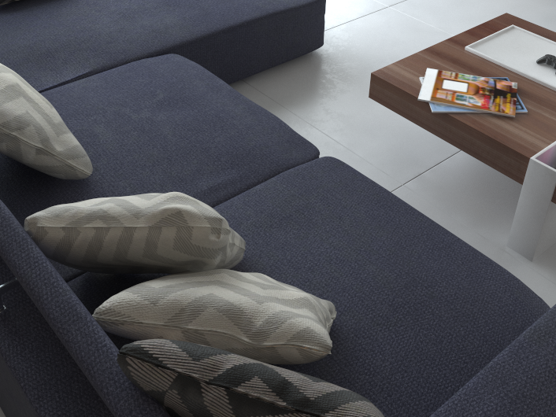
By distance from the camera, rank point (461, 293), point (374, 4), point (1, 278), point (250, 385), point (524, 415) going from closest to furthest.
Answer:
1. point (250, 385)
2. point (524, 415)
3. point (1, 278)
4. point (461, 293)
5. point (374, 4)

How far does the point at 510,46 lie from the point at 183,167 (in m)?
1.34

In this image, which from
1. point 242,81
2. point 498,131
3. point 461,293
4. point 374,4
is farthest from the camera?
point 374,4

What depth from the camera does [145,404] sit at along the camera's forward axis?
1071mm

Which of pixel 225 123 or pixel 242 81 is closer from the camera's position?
pixel 225 123

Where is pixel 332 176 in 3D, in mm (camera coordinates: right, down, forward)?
(156, -91, 1981)

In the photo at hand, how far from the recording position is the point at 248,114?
2218 mm

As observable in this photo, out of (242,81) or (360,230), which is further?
(242,81)

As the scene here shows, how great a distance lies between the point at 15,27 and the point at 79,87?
20.4 inches

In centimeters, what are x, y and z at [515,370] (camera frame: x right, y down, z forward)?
(41, 28, 125)

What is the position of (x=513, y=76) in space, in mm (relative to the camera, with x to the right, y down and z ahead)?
(812, -452, 2352)

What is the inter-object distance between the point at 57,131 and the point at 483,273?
1.14 metres

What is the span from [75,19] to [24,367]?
1.69m

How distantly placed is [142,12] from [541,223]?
1690 mm

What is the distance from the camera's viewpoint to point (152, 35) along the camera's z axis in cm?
259

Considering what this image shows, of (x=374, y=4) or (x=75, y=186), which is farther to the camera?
(x=374, y=4)

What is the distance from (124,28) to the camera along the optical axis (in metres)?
2.60

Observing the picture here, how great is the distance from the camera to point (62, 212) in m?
1.37

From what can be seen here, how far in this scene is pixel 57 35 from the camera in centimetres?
253

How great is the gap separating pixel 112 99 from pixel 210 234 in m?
1.07

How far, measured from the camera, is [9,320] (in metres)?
1.40

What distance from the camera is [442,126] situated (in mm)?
2208

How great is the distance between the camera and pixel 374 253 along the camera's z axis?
1.72 metres
